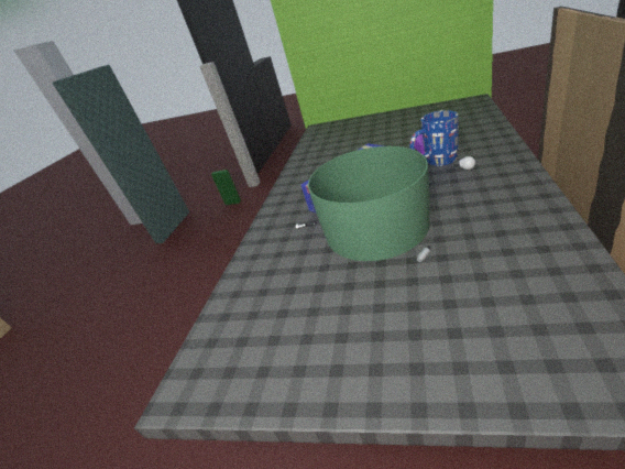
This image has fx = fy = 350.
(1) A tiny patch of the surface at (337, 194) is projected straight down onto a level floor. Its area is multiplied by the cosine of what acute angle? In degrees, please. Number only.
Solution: 87
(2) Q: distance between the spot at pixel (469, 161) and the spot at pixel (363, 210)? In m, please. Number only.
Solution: 0.345
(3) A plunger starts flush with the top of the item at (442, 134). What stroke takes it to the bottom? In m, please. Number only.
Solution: 0.092
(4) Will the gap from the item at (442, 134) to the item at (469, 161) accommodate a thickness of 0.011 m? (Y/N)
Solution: Y
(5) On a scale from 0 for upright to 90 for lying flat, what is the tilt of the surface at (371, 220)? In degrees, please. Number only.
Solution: 1
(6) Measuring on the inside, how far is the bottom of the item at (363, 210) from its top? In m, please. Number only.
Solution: 0.113
